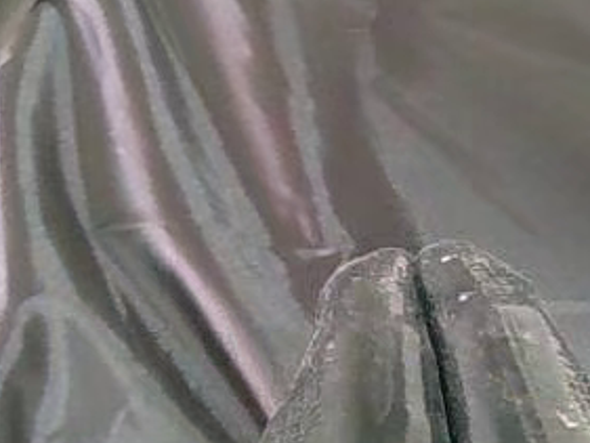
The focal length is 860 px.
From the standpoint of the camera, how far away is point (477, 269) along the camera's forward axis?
0.080m

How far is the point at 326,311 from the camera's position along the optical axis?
0.080 m

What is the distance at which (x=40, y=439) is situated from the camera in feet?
0.606

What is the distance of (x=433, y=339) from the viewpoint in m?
0.076

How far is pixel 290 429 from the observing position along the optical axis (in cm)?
6.7

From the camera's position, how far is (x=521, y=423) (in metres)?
0.062

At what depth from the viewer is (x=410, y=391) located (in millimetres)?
66

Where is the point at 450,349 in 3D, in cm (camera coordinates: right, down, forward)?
(1.3, 1.1, 7.2)

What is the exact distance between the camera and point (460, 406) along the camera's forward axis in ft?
0.216

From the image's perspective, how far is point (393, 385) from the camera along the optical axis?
6.7cm

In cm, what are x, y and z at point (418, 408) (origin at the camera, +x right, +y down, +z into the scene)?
(1.0, 1.4, 6.5)

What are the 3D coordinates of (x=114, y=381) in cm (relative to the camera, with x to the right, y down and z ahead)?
(-3.9, 3.5, 18.8)
